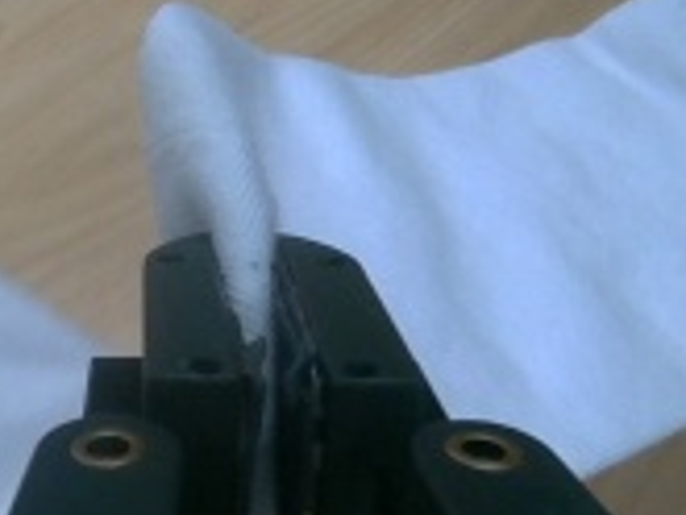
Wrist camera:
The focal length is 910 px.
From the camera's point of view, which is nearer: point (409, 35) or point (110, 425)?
point (110, 425)
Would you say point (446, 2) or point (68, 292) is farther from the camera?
point (446, 2)
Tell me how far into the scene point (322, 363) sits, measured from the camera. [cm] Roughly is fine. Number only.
9
